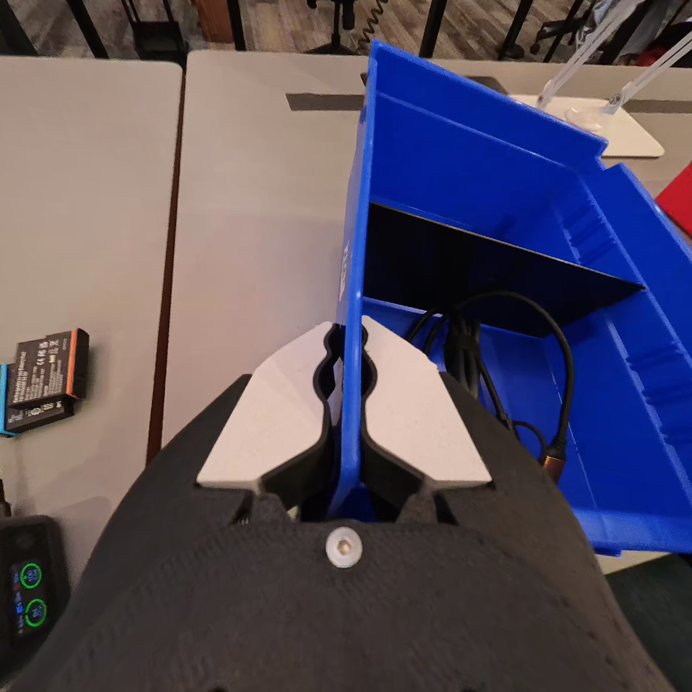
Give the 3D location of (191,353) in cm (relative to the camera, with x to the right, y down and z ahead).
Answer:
(-12.7, 0.6, 23.8)

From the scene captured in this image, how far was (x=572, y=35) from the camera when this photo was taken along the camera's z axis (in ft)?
7.988

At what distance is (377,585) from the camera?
0.045 meters

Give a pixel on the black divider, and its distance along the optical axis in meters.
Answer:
[487,269], 0.188 meters

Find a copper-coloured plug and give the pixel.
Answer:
[552,464]

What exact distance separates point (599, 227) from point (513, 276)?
10.2 cm

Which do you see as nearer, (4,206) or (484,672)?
(484,672)

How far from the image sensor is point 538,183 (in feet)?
0.861

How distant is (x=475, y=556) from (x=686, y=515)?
0.641 ft

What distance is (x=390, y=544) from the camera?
0.049 meters

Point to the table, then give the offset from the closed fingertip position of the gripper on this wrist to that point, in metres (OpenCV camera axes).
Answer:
(262,205), offset (-0.094, -0.146, 0.182)

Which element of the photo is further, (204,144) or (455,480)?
(204,144)

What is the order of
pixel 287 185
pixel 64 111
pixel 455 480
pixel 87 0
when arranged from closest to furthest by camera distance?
1. pixel 455 480
2. pixel 287 185
3. pixel 64 111
4. pixel 87 0

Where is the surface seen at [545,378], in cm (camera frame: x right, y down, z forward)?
(15.9, 2.6, 23.1)

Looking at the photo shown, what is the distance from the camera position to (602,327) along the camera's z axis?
20.8 cm

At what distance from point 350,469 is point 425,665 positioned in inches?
1.39

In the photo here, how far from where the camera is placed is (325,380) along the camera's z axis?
0.322 ft

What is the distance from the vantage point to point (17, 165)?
32.1cm

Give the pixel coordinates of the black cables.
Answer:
(468, 359)

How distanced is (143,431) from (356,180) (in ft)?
0.745

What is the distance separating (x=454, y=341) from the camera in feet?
0.670

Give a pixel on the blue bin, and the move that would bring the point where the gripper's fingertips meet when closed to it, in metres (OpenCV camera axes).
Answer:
(487, 180), offset (0.128, -0.141, 0.122)
